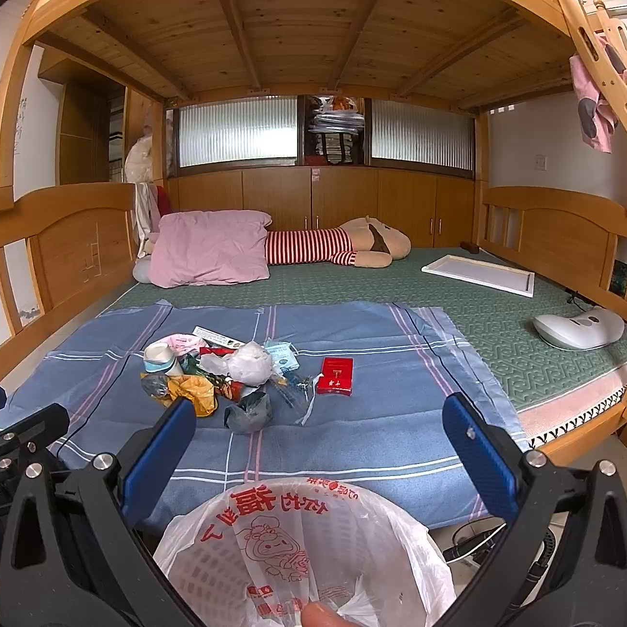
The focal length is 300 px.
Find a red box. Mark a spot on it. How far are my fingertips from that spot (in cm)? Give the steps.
Where the fingertips would meet: at (324, 395), depth ≈ 12.9 cm
Red box: at (337, 369), depth ≈ 54.2 cm
Forward = object depth - fingertip depth = 54.2 - 12.9 = 41.3 cm
Right of the fingertips ≈ 2.8 cm
Down from the fingertips ≈ 6.6 cm
Straight-line distance = √(forward² + right² + down²) = √(41.3² + 2.8² + 6.6²) = 41.9 cm
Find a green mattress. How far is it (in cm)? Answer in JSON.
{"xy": [533, 371], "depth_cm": 52.9}
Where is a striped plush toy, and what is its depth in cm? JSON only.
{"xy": [364, 242], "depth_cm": 132.8}
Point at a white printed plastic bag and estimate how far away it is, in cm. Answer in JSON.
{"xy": [265, 549], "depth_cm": 28.4}
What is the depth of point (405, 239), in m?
1.40
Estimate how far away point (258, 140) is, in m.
1.49
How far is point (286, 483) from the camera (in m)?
0.28
